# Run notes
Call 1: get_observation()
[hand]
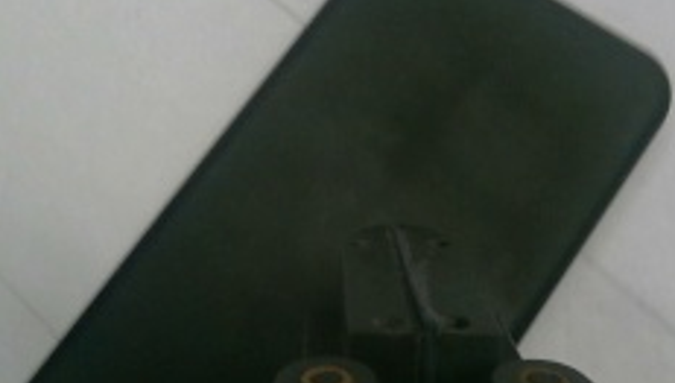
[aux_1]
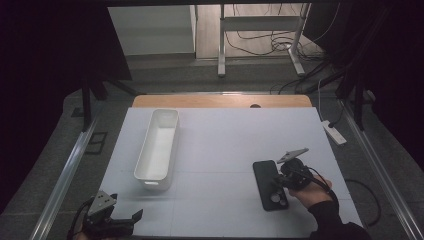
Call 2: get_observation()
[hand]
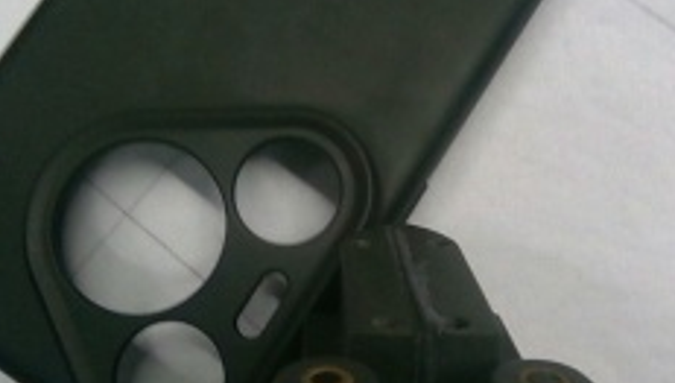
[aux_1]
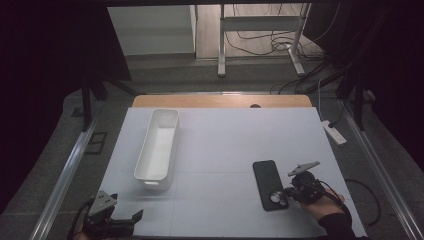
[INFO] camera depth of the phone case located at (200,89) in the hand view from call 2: 11.4 centimetres
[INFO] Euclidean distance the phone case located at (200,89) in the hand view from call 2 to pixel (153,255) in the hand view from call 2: 3.2 centimetres
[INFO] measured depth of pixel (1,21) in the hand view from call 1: 16.2 centimetres
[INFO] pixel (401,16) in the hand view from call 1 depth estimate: 14.8 centimetres
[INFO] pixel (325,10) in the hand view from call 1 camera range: 15.0 centimetres
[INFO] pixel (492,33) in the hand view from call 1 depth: 14.6 centimetres
